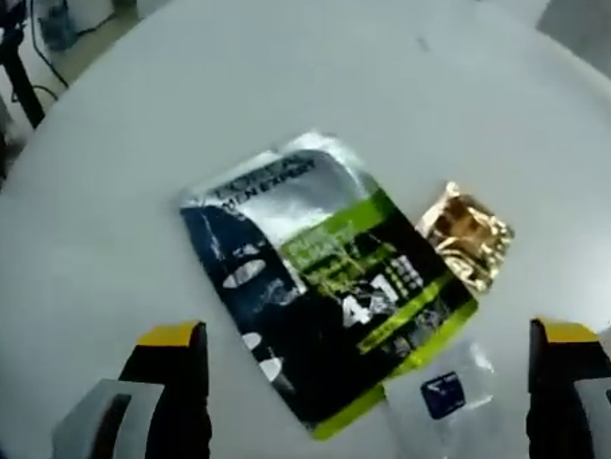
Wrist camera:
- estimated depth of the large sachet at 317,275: 15.0 cm
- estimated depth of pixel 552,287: 14.8 cm
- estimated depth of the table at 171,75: 23.1 cm
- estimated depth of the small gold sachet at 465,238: 16.5 cm
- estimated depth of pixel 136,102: 21.3 cm
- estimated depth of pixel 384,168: 18.9 cm
